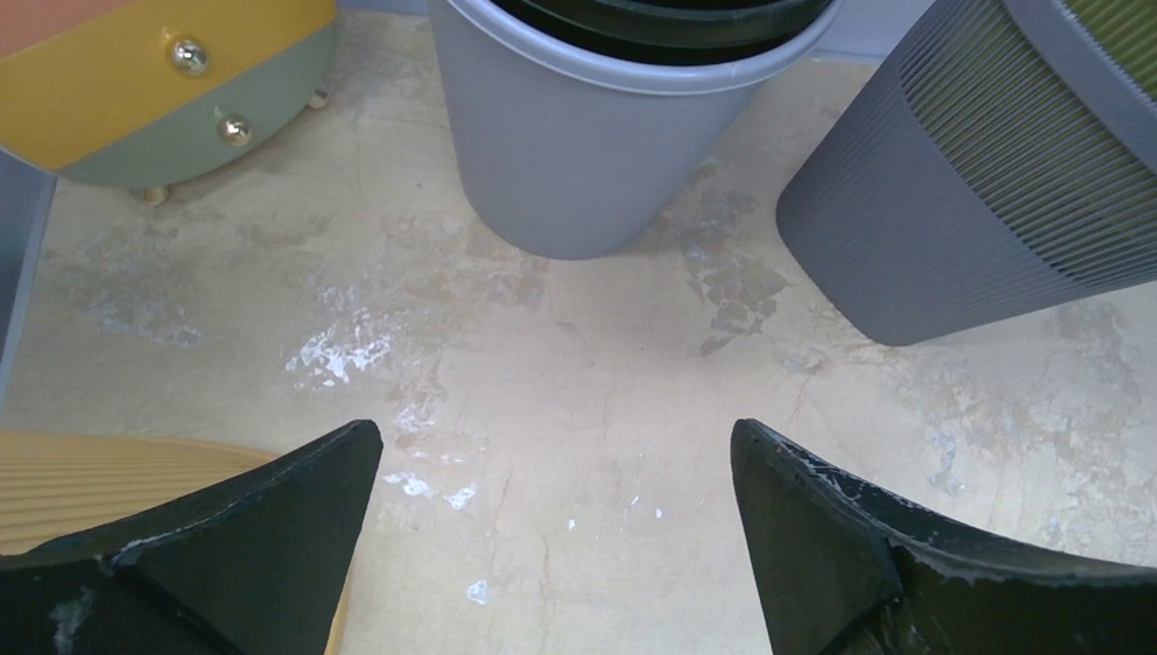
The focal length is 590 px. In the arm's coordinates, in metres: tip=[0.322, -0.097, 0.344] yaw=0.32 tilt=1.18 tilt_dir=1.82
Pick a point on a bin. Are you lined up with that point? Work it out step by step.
Bin: pixel (587, 150)
Where the gripper would land if lowered straight down: (499, 499)
Offset right in the image ≈ 0.032 m
Offset up in the image ≈ 0.183 m
Image right, in the arm's axes = (cos(yaw), sin(yaw)) = (cos(0.32), sin(0.32)) = (0.949, 0.315)
Image up, in the arm's axes = (-sin(yaw), cos(yaw)) = (-0.315, 0.949)
Move = offset right · image right + offset up · image up = 0.032 · (0.949, 0.315) + 0.183 · (-0.315, 0.949) = (-0.027, 0.184) m
Target = tip + move = (0.322, -0.097) + (-0.027, 0.184) = (0.295, 0.087) m
Distance to move = √((-0.027)² + 0.184²) = 0.186 m
Lined up (within 0.02 m)? 0.186 ≥ 0.02, so no
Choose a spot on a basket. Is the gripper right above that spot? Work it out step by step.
Basket: pixel (942, 205)
Where the gripper would land if lowered straight down: (499, 499)
Offset right in the image ≈ 0.278 m
Offset up in the image ≈ 0.184 m
Image right, in the arm's axes = (cos(yaw), sin(yaw)) = (cos(0.32), sin(0.32)) = (0.949, 0.315)
Image up, in the arm's axes = (-sin(yaw), cos(yaw)) = (-0.315, 0.949)
Move = offset right · image right + offset up · image up = 0.278 · (0.949, 0.315) + 0.184 · (-0.315, 0.949) = (0.206, 0.262) m
Target = tip + move = (0.322, -0.097) + (0.206, 0.262) = (0.528, 0.165) m
Distance to move = √(0.206² + 0.262²) = 0.333 m
Lined up (within 0.02 m)? 0.333 ≥ 0.02, so no
